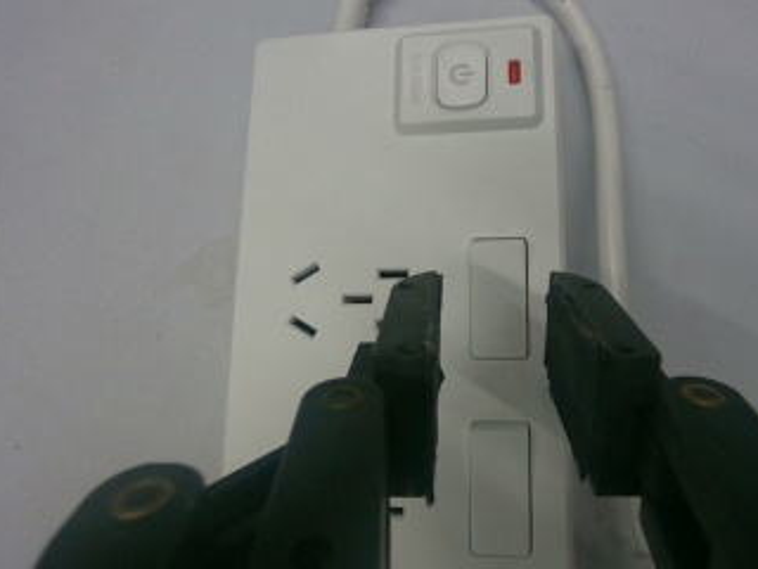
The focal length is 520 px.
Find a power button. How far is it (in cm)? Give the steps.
Location: (463, 58)
Edges: (437, 75), (486, 75)
Size in pixels = 486 - 437 = 49 px
Real size ≈ 1.3 cm
Distance from the camera = focal length · real size / size in pixels = 520 · 1.3 / 49 = 13.8 cm
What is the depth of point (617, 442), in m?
0.063
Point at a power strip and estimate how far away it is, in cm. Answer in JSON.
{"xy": [403, 183], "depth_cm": 13.4}
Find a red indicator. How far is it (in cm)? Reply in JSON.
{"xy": [515, 62], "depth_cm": 13.3}
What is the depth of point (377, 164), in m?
0.136
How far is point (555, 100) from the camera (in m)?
0.131
